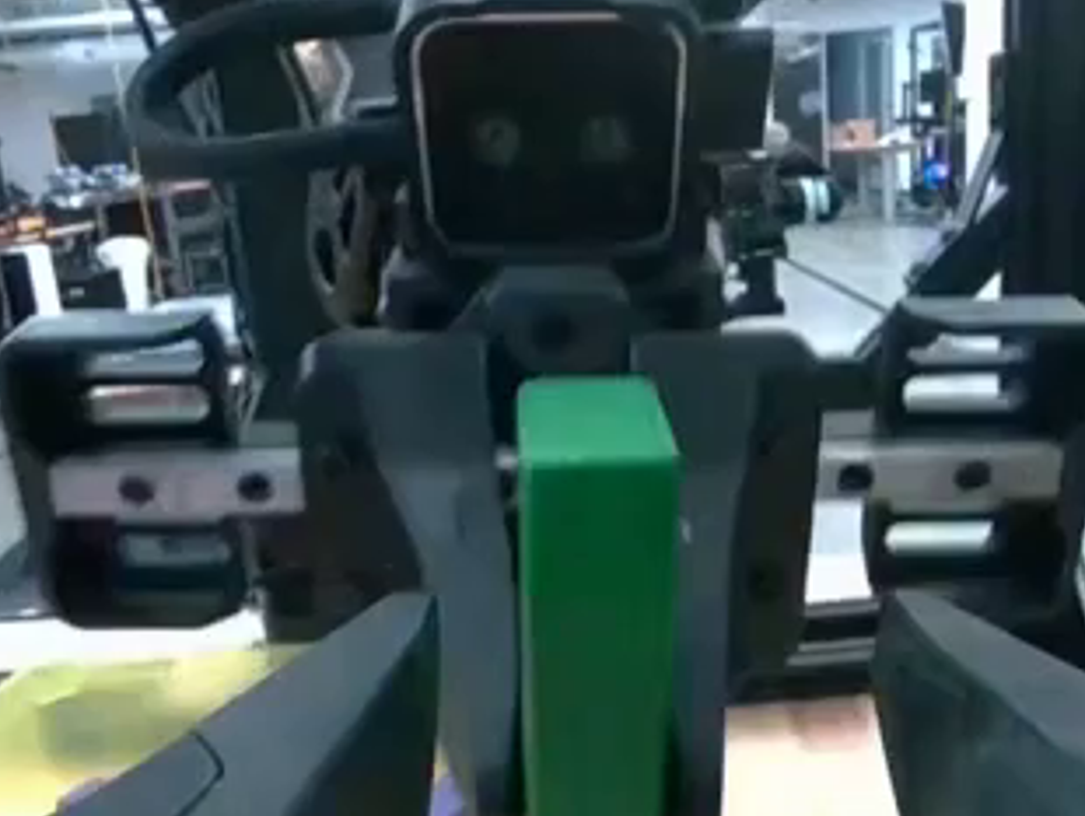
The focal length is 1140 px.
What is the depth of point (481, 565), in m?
0.149
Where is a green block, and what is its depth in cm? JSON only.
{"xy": [603, 478], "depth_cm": 10.6}
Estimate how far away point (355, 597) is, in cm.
18.5
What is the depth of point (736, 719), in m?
0.555
